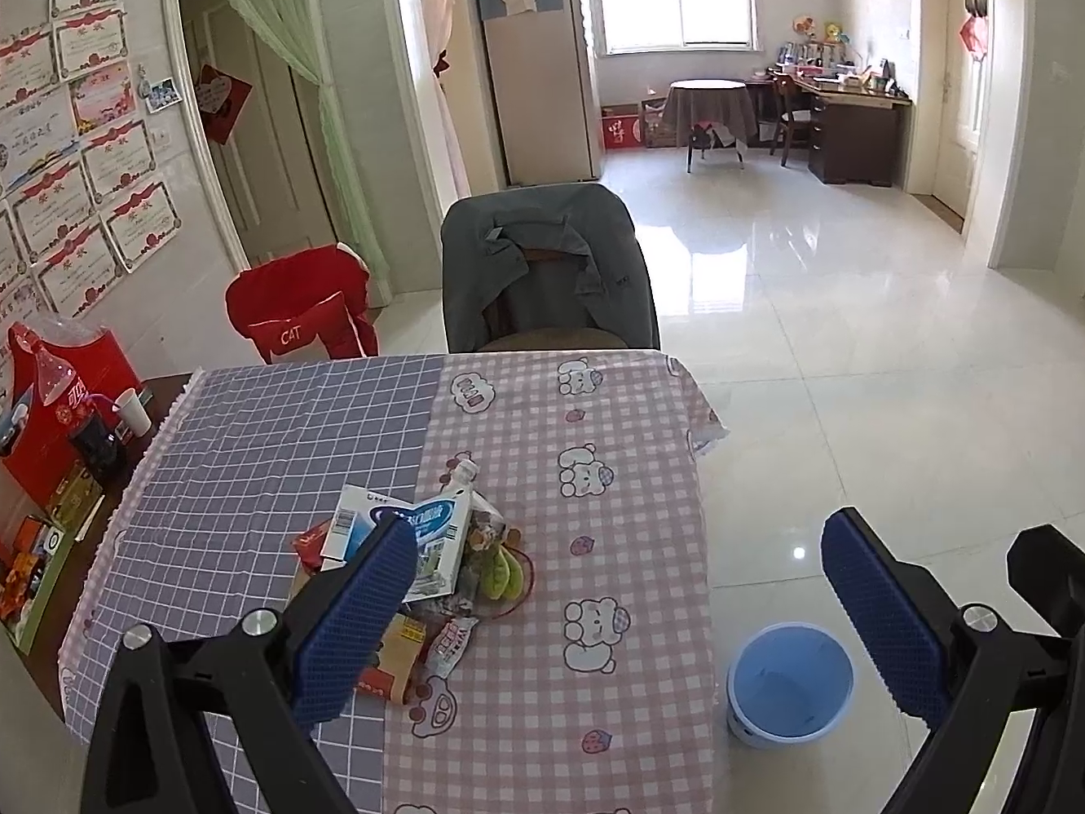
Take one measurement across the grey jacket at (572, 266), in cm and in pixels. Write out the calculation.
True size ~ 53.3 cm
Edge pixels: (441, 269), (647, 265)
Apparent size = sqrt((647 - 441)**2 + (269 - 265)**2) = 206 px
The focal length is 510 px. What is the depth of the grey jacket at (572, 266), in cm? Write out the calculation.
Depth = focal length * true size / apparent size = 510 * 53.3 / 206 = 132.0 cm
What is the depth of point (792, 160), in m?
3.89
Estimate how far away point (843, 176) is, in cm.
336.8
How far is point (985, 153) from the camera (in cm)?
213.9
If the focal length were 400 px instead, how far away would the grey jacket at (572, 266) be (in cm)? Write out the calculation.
Depth = focal length * true size / apparent size = 400 * 53.3 / 206 = 103.5 cm
